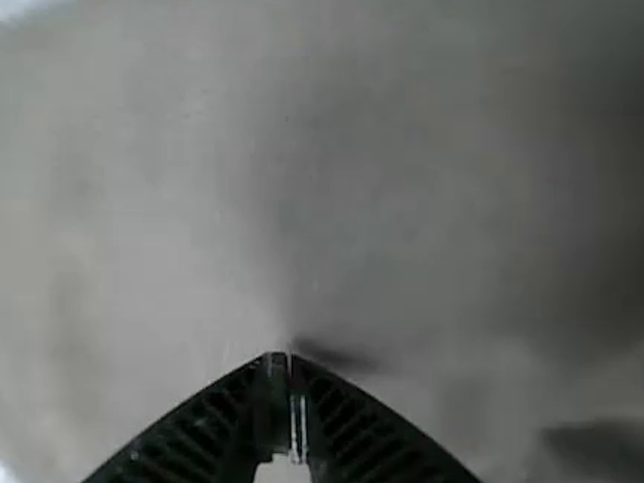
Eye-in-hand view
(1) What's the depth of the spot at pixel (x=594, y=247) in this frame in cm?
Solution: 13.5 centimetres
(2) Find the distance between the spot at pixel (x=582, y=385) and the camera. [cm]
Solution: 15.2 centimetres
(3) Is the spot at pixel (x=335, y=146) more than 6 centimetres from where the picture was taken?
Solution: yes
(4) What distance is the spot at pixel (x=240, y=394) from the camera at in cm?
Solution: 12.0 centimetres
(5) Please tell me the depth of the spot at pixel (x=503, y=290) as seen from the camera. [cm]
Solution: 14.1 centimetres
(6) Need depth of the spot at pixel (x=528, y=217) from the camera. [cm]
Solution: 13.6 centimetres
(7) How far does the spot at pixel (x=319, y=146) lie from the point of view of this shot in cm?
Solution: 12.7 centimetres
